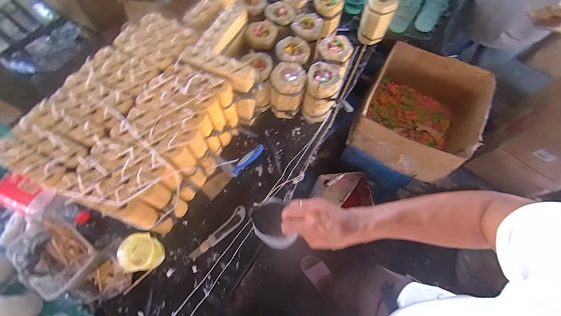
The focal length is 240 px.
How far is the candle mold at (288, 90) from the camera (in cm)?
73.1
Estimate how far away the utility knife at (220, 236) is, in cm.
64.7
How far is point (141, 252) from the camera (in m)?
0.544
